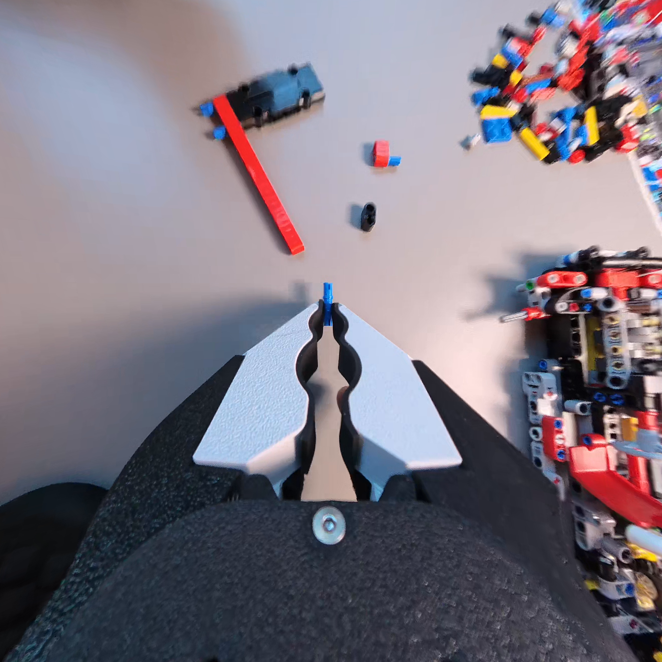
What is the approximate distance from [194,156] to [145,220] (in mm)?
48

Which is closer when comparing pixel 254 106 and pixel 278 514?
pixel 278 514

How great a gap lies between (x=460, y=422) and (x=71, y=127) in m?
0.245

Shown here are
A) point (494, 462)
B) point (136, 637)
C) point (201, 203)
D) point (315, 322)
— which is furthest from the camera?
point (201, 203)

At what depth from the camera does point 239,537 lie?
1.89 inches

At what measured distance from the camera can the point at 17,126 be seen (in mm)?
155

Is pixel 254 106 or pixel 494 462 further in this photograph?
pixel 254 106

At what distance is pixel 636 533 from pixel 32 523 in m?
0.264

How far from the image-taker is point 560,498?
0.154 m

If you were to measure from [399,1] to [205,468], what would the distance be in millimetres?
295

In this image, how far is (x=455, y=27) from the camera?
19.2 centimetres

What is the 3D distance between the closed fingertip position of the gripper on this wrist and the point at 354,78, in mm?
153

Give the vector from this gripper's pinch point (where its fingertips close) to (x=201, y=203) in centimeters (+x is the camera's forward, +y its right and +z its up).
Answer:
(1.1, -7.6, 6.1)

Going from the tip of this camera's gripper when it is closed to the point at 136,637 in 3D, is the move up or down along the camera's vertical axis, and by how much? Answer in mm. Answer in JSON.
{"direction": "down", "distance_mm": 56}

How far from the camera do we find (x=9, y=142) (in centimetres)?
15.4

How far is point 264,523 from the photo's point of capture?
0.050 metres

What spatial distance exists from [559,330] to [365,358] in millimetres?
144

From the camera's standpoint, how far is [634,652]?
0.135m

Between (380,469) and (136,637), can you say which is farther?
(380,469)

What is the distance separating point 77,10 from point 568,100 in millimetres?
322

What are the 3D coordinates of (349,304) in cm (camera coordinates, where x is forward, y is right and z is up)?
(16.8, 1.1, 1.6)

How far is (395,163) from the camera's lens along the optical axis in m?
0.174

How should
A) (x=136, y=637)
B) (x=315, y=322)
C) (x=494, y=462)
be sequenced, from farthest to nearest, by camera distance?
(x=315, y=322), (x=494, y=462), (x=136, y=637)

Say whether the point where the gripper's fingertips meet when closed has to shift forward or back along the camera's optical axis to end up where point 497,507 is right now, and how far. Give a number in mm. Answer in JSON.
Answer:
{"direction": "back", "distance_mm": 97}

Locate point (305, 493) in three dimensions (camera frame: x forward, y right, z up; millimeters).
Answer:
(155, -14, -91)

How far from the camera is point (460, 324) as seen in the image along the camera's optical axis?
175 millimetres

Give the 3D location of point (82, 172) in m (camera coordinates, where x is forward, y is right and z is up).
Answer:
(0.157, -0.141, 0.089)
